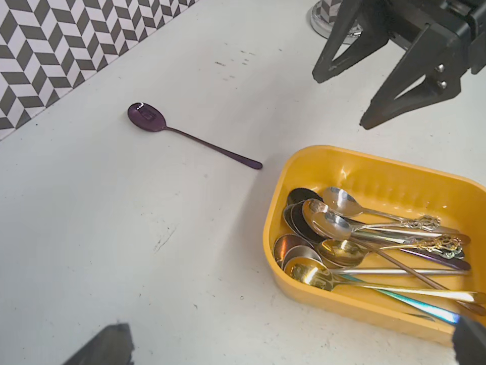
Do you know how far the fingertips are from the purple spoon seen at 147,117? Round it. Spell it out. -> forty-four centimetres
